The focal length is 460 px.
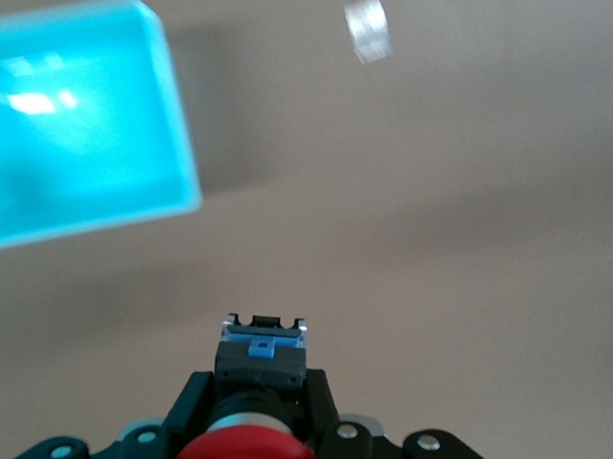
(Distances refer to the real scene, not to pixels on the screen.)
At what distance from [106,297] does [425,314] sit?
0.817 ft

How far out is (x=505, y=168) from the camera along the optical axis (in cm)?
35.5

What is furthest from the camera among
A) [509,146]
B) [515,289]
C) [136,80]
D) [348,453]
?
[515,289]

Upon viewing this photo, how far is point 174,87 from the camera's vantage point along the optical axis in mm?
306

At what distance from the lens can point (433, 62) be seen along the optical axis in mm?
326

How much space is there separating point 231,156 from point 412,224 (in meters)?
0.145

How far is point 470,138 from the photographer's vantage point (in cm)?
34.5

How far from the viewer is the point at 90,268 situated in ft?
1.089

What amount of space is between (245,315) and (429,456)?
0.264 meters

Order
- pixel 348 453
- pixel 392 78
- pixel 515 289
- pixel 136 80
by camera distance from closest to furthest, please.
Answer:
pixel 348 453 < pixel 136 80 < pixel 392 78 < pixel 515 289

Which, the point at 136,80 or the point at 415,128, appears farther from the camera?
the point at 415,128

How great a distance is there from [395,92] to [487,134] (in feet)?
0.255

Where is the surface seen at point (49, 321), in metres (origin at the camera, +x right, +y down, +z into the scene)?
(-0.193, 0.069, 0.339)

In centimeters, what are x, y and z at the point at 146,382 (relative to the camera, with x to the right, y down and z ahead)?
(-12.7, 12.1, 36.2)

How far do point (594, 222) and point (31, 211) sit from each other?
427mm

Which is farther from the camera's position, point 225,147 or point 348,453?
point 225,147

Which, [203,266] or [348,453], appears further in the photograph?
[203,266]

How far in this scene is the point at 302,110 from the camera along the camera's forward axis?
1.057ft

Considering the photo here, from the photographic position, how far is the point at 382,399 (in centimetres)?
39.7

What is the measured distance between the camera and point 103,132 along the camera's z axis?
0.310 meters

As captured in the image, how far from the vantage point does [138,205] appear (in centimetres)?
29.9

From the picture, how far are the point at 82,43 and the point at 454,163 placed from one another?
0.266 metres

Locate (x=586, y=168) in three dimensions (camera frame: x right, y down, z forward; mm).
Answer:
(217, -47, 364)
